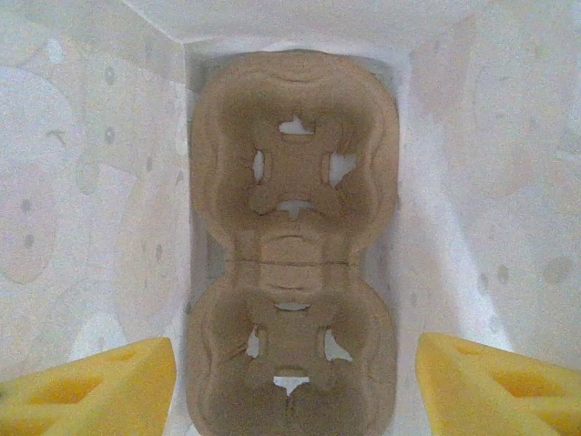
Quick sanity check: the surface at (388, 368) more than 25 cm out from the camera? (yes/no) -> no
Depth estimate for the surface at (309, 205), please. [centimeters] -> approx. 23.6 cm
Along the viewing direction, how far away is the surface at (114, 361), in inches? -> approx. 3.0 in
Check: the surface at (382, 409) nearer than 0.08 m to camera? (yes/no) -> no
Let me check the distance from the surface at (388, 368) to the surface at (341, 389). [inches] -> approx. 1.7 in
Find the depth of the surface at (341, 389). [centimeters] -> approx. 20.9 cm
